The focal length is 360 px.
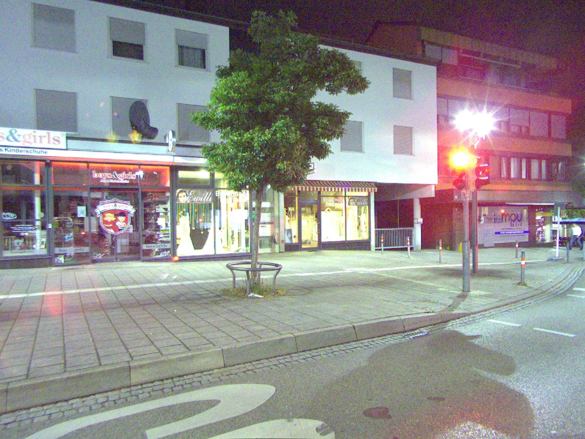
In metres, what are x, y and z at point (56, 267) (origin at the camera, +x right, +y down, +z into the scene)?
(-6.35, 1.26, 9.35)

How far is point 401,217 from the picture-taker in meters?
24.7

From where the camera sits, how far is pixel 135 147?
411 inches

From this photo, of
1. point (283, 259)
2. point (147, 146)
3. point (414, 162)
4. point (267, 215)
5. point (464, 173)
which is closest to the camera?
point (464, 173)

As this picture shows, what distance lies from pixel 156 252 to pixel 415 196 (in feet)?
51.8

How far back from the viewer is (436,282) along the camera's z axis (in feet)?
30.8

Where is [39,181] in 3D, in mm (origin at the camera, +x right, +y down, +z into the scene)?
(-7237, -1056, 9910)

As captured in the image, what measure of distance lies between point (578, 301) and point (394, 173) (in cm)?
1242

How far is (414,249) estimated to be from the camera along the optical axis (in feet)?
64.7

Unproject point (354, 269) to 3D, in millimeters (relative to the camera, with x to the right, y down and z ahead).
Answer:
(1854, 1457, 10986)

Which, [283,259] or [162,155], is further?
[283,259]

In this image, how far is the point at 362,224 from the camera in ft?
64.5

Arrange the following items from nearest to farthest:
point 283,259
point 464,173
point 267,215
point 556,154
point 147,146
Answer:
point 464,173 → point 147,146 → point 283,259 → point 267,215 → point 556,154

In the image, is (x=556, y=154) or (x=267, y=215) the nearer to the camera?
(x=267, y=215)

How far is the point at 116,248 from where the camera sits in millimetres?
12844

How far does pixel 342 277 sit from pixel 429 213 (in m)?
15.5

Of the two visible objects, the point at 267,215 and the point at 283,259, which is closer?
the point at 283,259

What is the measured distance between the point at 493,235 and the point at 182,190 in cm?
2160

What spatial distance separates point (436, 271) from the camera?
11.4m

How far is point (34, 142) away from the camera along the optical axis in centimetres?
919

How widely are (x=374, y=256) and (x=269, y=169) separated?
9.07 metres

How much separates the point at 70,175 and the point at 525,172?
1098 inches

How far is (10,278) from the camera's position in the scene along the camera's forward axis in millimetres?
7719
